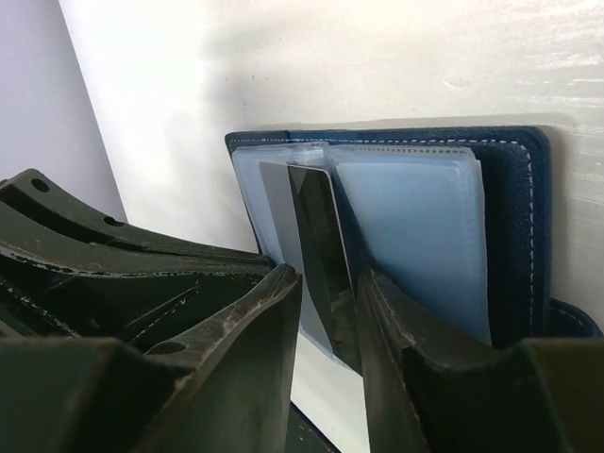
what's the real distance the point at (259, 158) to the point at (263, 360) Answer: 11.7 centimetres
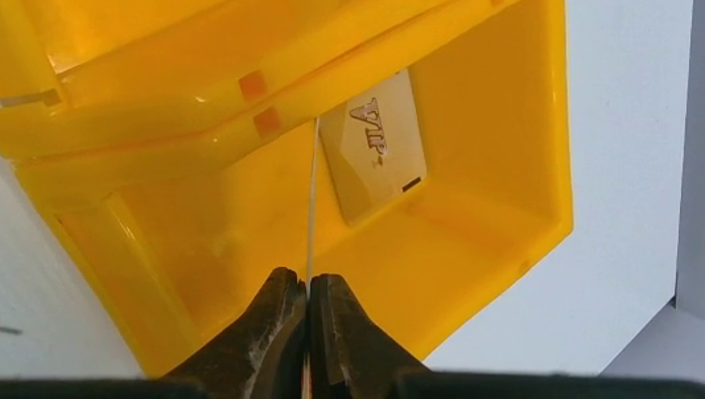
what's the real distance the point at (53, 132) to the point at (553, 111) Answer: 17.6 centimetres
